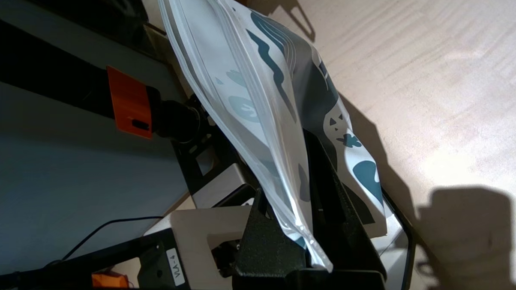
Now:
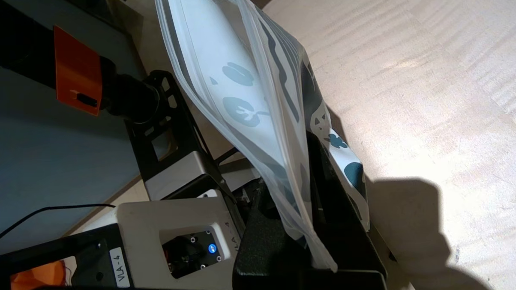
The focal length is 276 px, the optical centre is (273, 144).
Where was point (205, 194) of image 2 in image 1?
[247, 203]
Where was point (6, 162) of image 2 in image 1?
[77, 186]
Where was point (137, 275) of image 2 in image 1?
[190, 272]
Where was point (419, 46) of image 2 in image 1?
[431, 41]
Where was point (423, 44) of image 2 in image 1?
[435, 39]
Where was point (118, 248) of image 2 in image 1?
[173, 249]
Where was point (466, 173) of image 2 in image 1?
[491, 158]
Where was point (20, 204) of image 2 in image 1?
[89, 224]
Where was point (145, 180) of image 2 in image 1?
[192, 194]
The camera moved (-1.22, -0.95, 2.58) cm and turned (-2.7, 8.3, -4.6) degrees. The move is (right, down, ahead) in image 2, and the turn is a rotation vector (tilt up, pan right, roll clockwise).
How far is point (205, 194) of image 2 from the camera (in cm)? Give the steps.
Match in image 1: (247, 203)
Lens distortion: small
With the camera's turn undone = (247, 203) rotated by (2.7, -8.3, 4.6) degrees = (202, 187)
Shift in y = 187 - 194 = -7 px, too small to triangulate
Depth ≈ 52.1 cm
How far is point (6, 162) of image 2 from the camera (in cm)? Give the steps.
Match in image 1: (77, 186)
Lens distortion: too large to triangulate
Depth ≈ 84.9 cm
